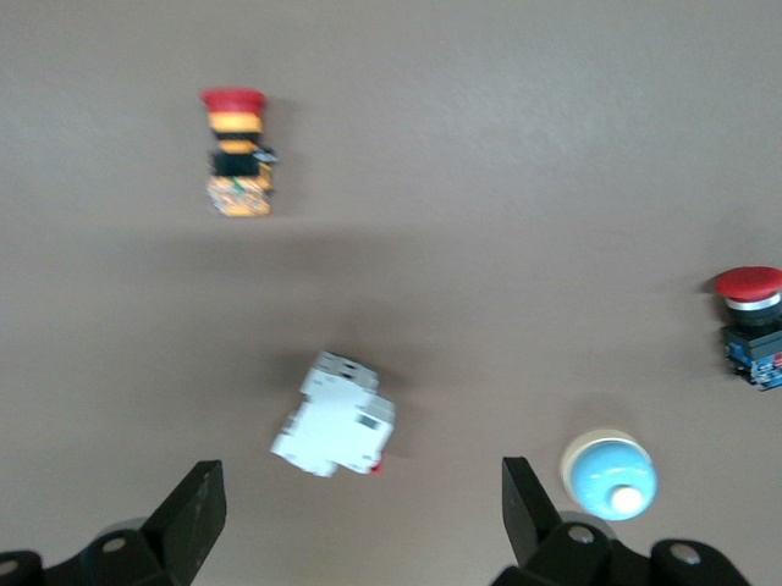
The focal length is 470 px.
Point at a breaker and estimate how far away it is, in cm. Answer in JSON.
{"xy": [334, 415], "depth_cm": 32.7}
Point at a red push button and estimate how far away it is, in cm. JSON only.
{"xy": [749, 324], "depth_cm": 30.9}
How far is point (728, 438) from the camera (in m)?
0.355
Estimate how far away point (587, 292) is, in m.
0.335
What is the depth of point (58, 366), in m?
0.365
